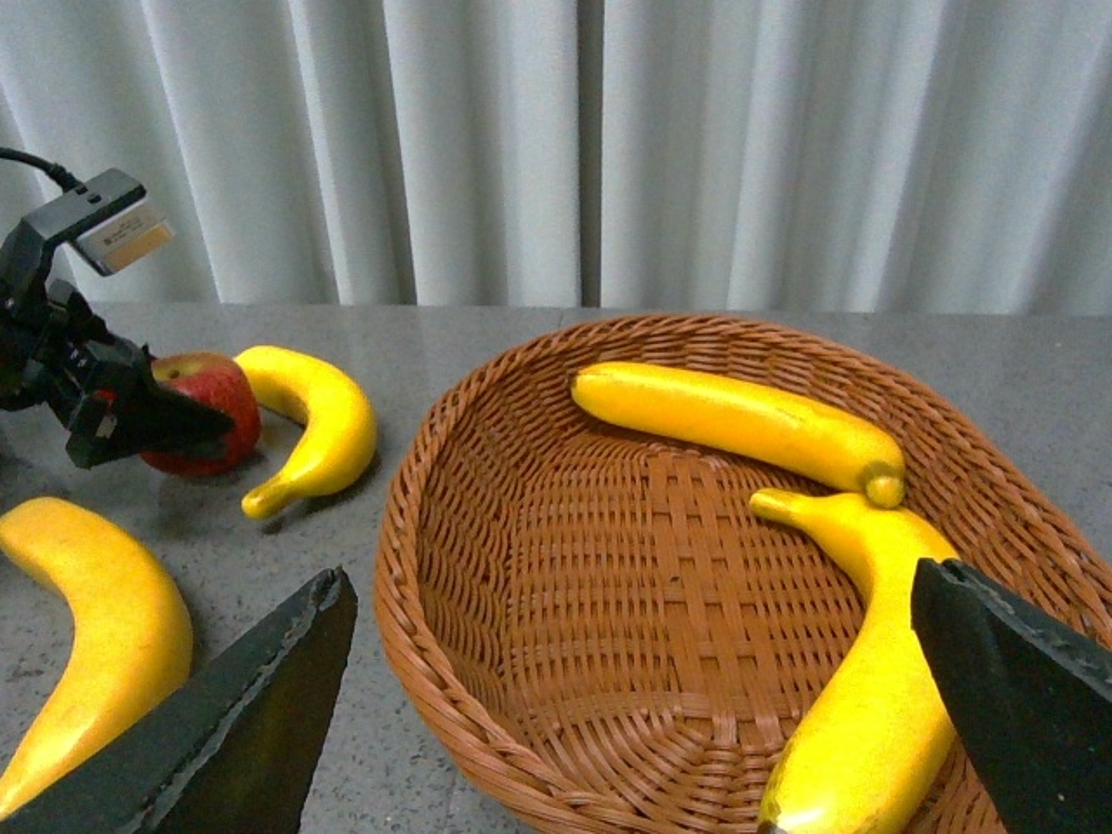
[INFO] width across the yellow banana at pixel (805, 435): 37 mm
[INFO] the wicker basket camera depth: 274 mm
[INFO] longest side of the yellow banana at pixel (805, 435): 175 mm
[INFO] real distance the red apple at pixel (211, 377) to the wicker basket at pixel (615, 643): 262 mm
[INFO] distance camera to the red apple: 377 mm
